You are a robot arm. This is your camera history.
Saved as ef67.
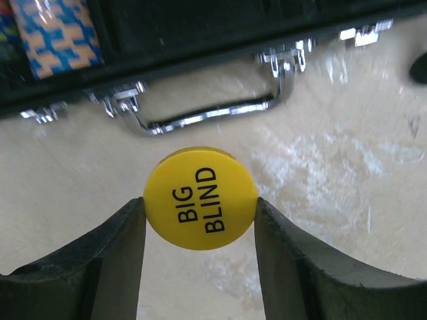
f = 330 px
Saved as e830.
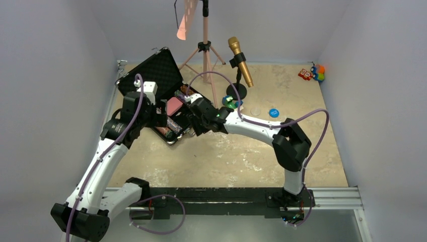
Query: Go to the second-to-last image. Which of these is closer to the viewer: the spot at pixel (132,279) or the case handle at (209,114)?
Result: the spot at pixel (132,279)
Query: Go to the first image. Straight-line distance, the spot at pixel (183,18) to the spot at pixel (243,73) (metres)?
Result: around 0.050 m
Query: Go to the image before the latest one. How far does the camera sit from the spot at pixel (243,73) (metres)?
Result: around 0.216 m
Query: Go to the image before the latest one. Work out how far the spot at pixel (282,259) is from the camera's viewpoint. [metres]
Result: around 0.093 m
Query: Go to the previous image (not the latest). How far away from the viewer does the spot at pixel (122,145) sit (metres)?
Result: around 0.226 m
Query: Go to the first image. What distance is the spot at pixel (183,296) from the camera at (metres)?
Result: around 0.247 m
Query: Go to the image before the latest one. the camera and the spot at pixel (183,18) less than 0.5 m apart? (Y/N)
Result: Y
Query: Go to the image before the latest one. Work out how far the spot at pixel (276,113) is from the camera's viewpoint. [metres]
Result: around 0.222 m
